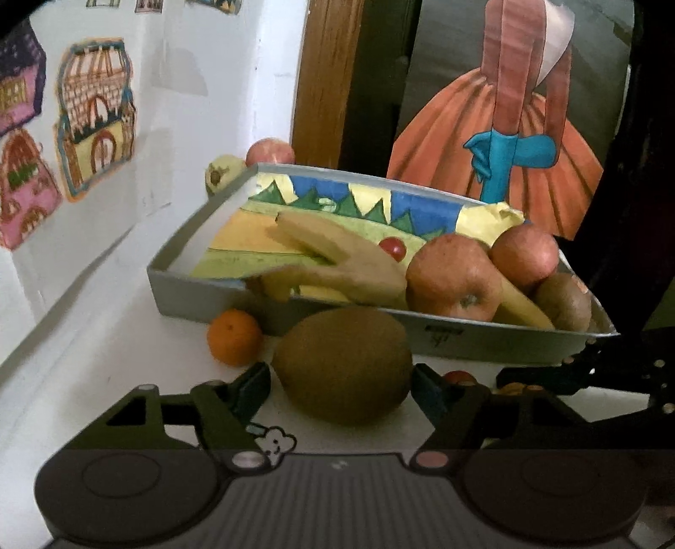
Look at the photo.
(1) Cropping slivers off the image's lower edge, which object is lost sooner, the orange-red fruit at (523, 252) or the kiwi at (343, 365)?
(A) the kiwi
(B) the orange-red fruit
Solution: A
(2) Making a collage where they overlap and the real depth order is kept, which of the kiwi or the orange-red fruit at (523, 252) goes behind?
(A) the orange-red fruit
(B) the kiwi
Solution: A
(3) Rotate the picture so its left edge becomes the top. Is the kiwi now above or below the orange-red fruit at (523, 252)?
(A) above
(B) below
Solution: A
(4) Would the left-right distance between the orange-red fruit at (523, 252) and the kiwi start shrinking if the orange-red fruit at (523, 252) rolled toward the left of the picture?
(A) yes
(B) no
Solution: A
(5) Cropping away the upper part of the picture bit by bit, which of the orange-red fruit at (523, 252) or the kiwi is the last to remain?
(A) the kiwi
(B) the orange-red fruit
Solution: A
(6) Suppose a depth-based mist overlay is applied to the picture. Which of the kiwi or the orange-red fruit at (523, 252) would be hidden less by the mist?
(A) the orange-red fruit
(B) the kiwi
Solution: B
